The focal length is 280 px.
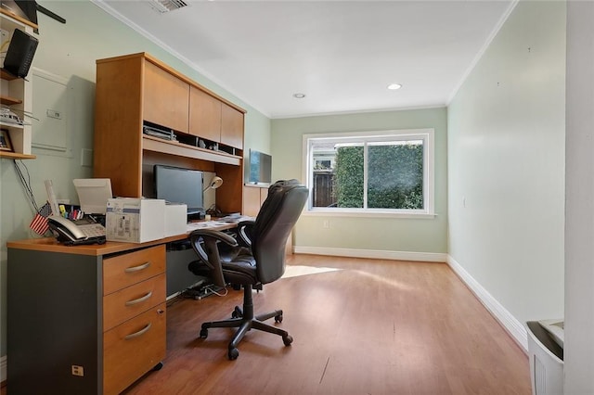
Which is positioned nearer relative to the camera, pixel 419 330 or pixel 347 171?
pixel 419 330

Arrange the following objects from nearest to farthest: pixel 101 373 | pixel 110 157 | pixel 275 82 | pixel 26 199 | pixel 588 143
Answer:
pixel 588 143
pixel 101 373
pixel 26 199
pixel 110 157
pixel 275 82

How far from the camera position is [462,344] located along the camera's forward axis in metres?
1.92

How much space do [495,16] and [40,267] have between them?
10.9ft

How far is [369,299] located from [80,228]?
7.87 ft

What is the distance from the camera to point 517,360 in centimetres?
174

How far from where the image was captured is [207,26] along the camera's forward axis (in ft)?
7.46

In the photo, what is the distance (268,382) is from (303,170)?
366cm

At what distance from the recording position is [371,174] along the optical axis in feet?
15.5

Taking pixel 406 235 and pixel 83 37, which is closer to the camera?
pixel 83 37

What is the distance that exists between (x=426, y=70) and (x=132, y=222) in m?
3.17

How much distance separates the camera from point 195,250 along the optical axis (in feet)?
5.91

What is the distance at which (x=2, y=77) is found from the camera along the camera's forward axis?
142cm

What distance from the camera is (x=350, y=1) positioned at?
1974 mm

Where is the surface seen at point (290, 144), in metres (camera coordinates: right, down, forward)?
(-0.11, -0.94, 4.94)

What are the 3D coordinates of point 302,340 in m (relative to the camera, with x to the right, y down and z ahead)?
(0.04, 1.00, 1.96)

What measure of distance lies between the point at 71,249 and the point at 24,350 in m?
0.60

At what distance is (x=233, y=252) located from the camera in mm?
2188

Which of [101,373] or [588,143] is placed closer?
[588,143]

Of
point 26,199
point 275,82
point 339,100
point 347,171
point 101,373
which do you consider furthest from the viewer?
point 347,171

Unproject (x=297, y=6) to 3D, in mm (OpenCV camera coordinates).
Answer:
(3, -1375, 2021)

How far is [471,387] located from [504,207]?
134 centimetres

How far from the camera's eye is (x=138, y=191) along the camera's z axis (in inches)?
71.9
